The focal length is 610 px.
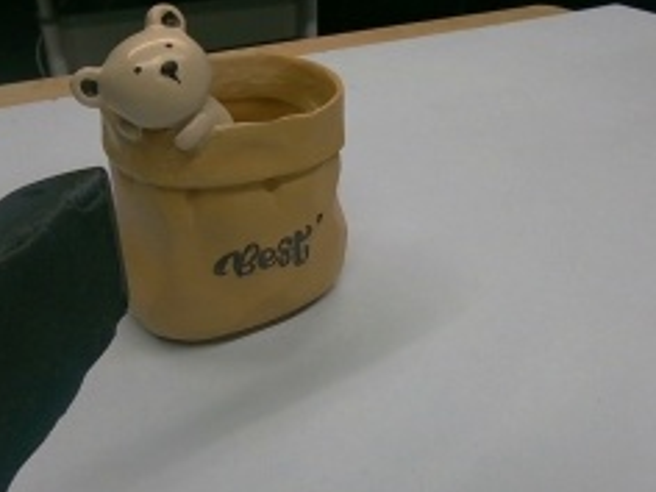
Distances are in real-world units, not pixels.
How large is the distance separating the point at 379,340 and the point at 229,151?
86 millimetres

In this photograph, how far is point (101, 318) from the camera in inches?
3.16

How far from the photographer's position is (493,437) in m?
0.179

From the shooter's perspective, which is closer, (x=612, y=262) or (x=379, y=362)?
(x=379, y=362)

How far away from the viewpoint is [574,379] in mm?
198

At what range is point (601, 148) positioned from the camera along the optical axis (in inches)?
13.44

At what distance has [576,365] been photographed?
0.203m

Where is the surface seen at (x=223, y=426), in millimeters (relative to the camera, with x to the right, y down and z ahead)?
(-30, 53, 185)

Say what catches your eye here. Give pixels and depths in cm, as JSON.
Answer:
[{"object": "bear", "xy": [154, 65], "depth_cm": 15.3}, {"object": "pot", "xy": [234, 212], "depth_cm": 18.4}]

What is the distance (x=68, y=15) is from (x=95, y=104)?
5.662 ft

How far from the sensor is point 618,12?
0.624 meters

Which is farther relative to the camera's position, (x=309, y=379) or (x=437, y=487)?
(x=309, y=379)

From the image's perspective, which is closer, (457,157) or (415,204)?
(415,204)

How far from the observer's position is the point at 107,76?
15.5 cm

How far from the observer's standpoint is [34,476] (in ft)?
0.564

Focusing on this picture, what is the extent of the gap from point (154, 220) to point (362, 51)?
34.4 cm

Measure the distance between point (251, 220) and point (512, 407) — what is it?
100 mm

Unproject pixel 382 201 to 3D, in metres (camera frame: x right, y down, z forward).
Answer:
(0.027, -0.022, 0.291)
